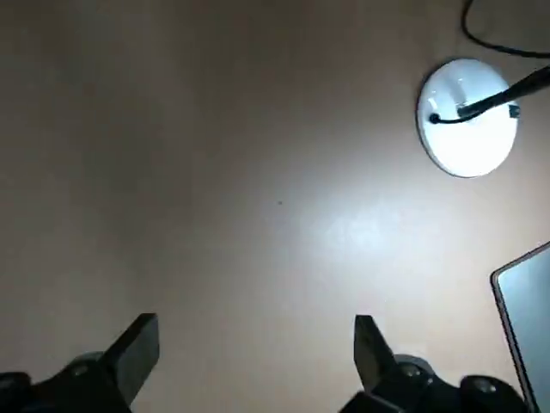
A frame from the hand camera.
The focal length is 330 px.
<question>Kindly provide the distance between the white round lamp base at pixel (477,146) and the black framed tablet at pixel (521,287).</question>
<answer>About 0.191 m.</answer>
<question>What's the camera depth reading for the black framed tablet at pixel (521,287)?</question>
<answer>About 0.423 m.</answer>
